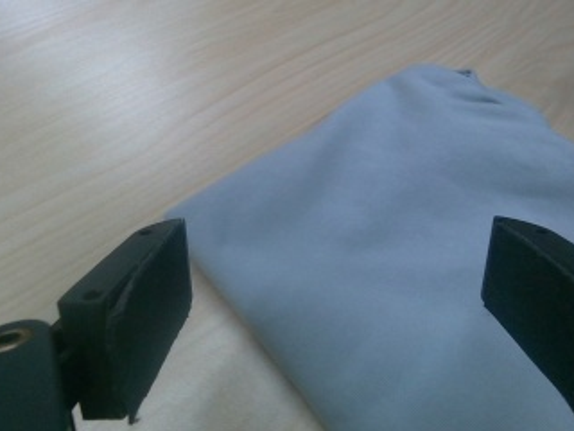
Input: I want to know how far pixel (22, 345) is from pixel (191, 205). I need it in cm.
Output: 10.0 centimeters.
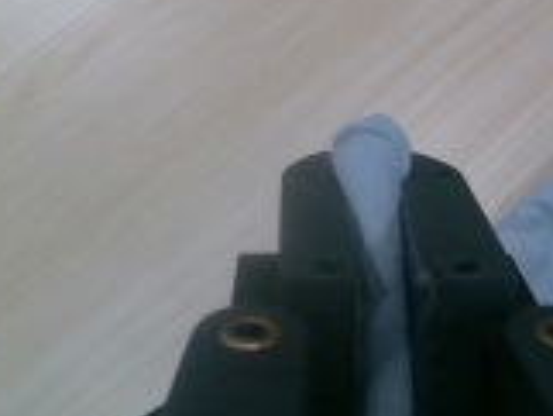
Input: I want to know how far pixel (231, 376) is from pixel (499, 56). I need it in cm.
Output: 32.4 centimeters.
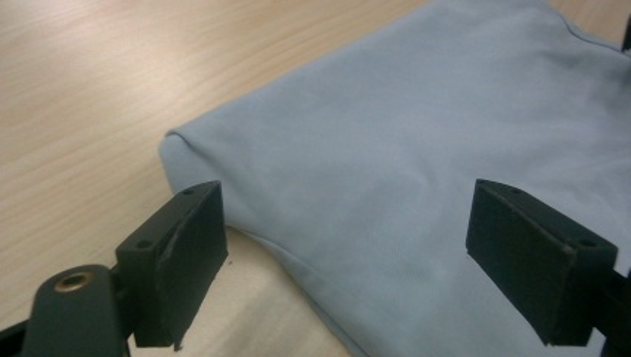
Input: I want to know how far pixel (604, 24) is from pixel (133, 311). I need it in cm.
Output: 46.2 centimeters.
